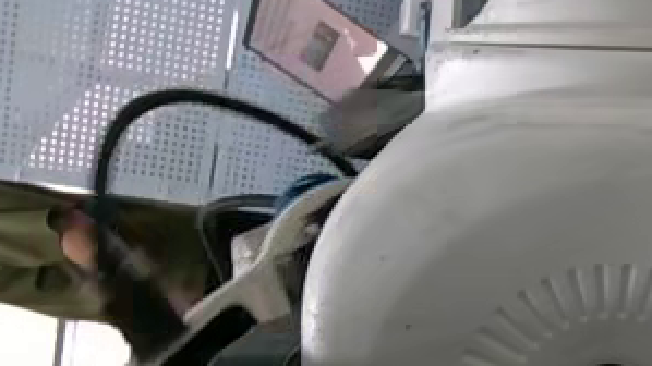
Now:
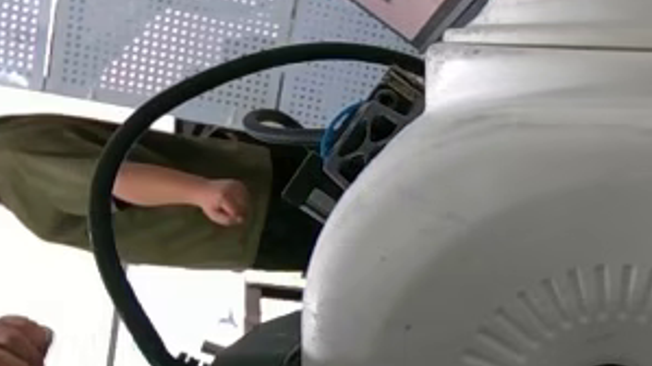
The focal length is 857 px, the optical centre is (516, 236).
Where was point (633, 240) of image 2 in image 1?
moved
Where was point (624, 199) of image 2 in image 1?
moved
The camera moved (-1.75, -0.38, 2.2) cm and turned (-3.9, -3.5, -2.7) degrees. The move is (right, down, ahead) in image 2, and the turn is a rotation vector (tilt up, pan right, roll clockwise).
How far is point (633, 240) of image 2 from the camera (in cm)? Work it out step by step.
In image 1: it moved, so can't triangulate
Estimated depth ≈ 6.9 cm
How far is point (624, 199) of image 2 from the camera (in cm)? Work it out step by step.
In image 1: it moved, so can't triangulate
Estimated depth ≈ 6.9 cm
